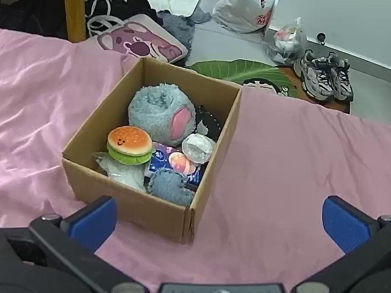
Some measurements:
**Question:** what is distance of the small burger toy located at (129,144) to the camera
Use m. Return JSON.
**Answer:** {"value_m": 0.357}

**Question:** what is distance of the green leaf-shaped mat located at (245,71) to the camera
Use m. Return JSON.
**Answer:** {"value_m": 1.299}

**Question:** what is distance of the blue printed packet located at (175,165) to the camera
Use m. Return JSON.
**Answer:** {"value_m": 0.382}

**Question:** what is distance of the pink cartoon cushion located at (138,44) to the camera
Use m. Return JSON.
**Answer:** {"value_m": 1.120}

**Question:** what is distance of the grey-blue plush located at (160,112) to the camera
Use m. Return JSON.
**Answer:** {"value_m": 0.391}

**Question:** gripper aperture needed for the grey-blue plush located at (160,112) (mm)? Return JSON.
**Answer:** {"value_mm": 93}

